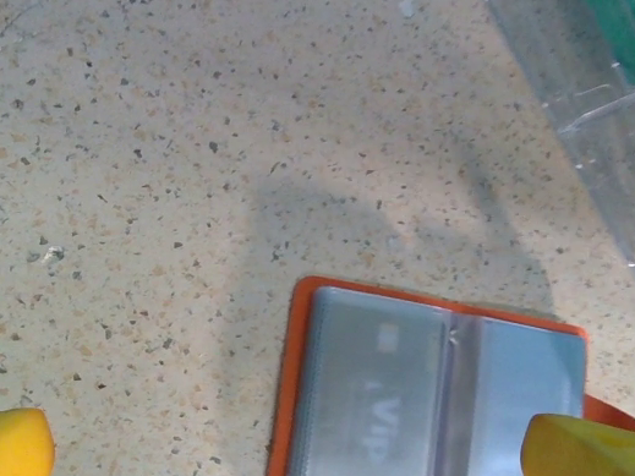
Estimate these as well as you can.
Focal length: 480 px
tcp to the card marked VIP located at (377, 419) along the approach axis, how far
The card marked VIP located at (377, 419): 67 millimetres.
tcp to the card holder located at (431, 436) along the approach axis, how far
The card holder located at (431, 436): 69 millimetres.
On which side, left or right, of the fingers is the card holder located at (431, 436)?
Right, as far as I can tell.
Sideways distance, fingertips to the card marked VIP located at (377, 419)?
From here, 35 millimetres right.
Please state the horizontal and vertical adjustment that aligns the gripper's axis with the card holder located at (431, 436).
Go 58 millimetres right and 73 millimetres down.
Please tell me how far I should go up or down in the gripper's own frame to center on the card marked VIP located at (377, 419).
Move the gripper 61 millimetres down.
